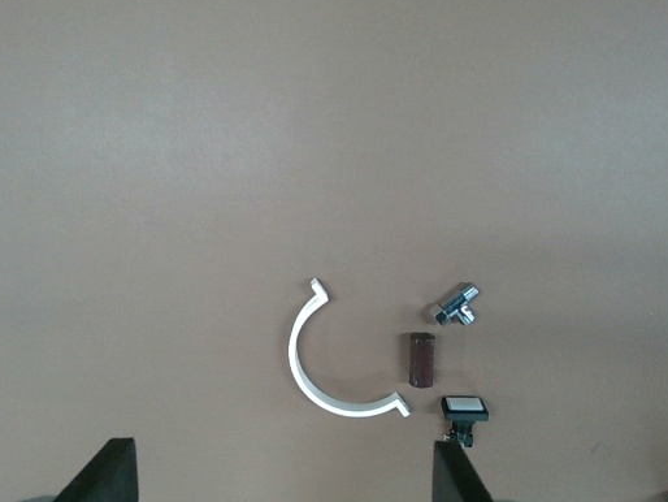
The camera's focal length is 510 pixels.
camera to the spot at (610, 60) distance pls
I'd say 56.7 cm.
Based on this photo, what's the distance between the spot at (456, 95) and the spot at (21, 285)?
The distance is about 57.3 cm.
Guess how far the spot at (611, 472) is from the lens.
The depth is 63.1 cm.
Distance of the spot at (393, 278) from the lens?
60.4 cm, roughly.
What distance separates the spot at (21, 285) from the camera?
Estimated at 61.4 cm.
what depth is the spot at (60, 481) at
Its depth is about 65.0 cm.
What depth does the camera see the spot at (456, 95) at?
About 57.5 cm.
